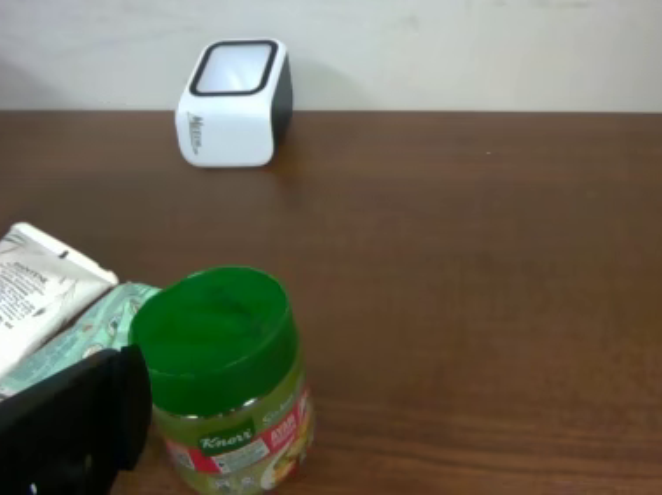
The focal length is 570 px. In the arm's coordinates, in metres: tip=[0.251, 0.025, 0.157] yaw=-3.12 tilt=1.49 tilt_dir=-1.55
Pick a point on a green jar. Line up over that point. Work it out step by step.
Green jar: at (214, 334)
Spot straight below the gripper: below the picture
Offset right in the picture ≈ -0.086 m
Offset up in the picture ≈ 0.102 m
Picture right, in the arm's axes = (cos(yaw), sin(yaw)) = (cos(-3.12), sin(-3.12)) = (-1.000, -0.022)
Picture up, in the arm's axes = (-sin(yaw), cos(yaw)) = (0.022, -1.000)
Move = offset right × picture right + offset up × picture up = -0.086 × (-1.000, -0.022) + 0.102 × (0.022, -1.000) = (0.088, -0.100) m
Target = tip + move = (0.251, 0.025) + (0.088, -0.100) = (0.339, -0.075) m
Distance to move = √(0.088² + (-0.100)²) = 0.133 m
Lined up before moving (within 0.02 m)? 0.133 ≥ 0.02, so no
